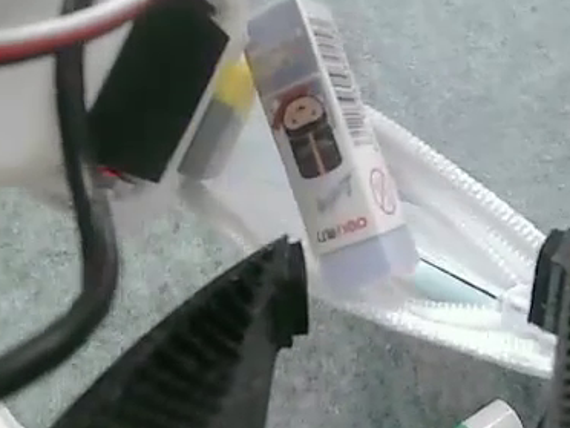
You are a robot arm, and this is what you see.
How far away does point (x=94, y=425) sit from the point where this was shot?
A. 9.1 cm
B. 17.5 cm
A.
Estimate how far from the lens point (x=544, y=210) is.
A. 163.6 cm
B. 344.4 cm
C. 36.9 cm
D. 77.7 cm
C.
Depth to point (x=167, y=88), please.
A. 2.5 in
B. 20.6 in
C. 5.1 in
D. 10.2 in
C.
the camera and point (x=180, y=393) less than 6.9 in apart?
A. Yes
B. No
A.
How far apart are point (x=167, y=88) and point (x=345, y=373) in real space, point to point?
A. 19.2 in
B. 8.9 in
B.
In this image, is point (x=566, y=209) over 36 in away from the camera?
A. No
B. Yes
A.
